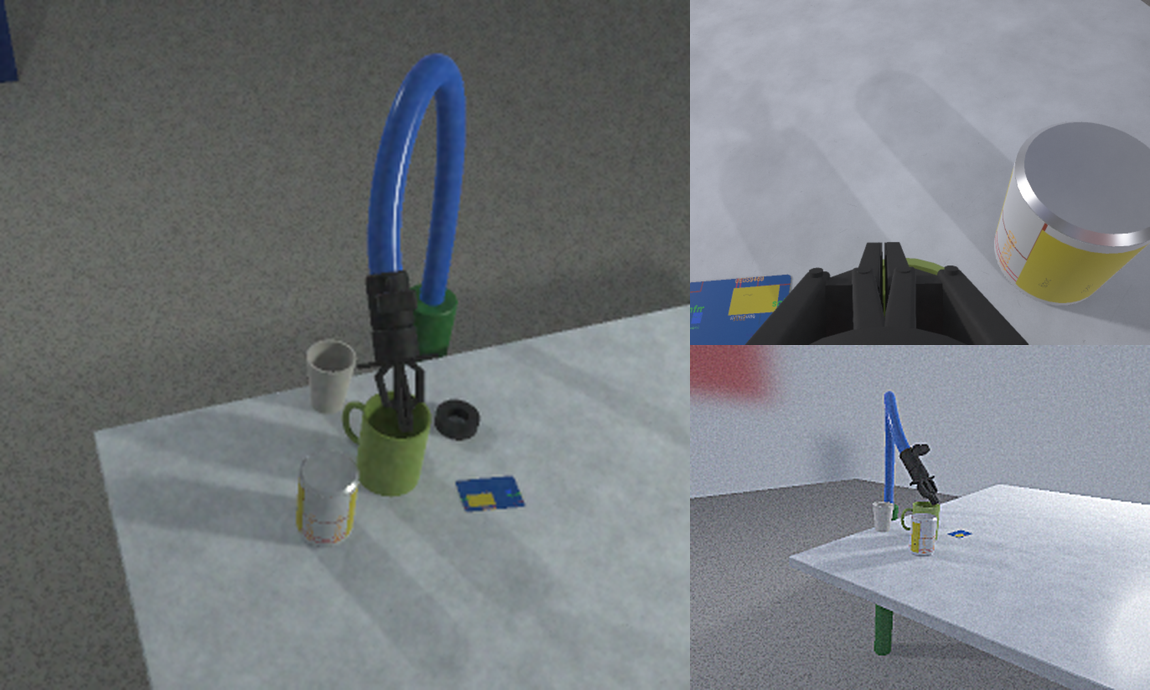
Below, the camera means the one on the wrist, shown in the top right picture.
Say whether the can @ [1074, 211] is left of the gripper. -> Nope
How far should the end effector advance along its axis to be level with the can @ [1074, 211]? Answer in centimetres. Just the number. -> 1.9
